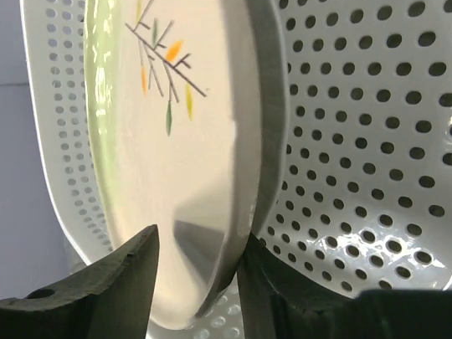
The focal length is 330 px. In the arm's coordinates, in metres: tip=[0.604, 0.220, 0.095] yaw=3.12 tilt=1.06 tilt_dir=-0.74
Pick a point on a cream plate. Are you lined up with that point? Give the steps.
Cream plate: pixel (158, 161)
Where the gripper would land if lowered vertically: (195, 234)
Error right in the image ≈ -0.027 m
Error up in the image ≈ 0.029 m
Image right, in the arm's axes = (cos(yaw), sin(yaw)) = (cos(3.12), sin(3.12)) = (-1.000, 0.022)
Image up, in the arm's axes = (-sin(yaw), cos(yaw)) = (-0.022, -1.000)
Move = error right × image right + error up × image up = -0.027 × (-1.000, 0.022) + 0.029 × (-0.022, -1.000) = (0.026, -0.030) m
Goal = tip + move = (0.604, 0.220) + (0.026, -0.030) = (0.630, 0.190) m
Distance to move = √(0.026² + (-0.030)²) = 0.040 m
Lined up (within 0.02 m)? 0.040 ≥ 0.02, so no
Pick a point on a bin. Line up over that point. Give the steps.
Bin: pixel (351, 120)
Where the gripper would land if lowered vertically: (195, 234)
Error right in the image ≈ 0.029 m
Error up in the image ≈ 0.050 m
Image right, in the arm's axes = (cos(yaw), sin(yaw)) = (cos(3.12), sin(3.12)) = (-1.000, 0.022)
Image up, in the arm's axes = (-sin(yaw), cos(yaw)) = (-0.022, -1.000)
Move = error right × image right + error up × image up = 0.029 × (-1.000, 0.022) + 0.050 × (-0.022, -1.000) = (-0.030, -0.049) m
Goal = tip + move = (0.604, 0.220) + (-0.030, -0.049) = (0.574, 0.171) m
Distance to move = √((-0.030)² + (-0.049)²) = 0.057 m
Already lined up (within 0.02 m)? 0.057 ≥ 0.02, so no
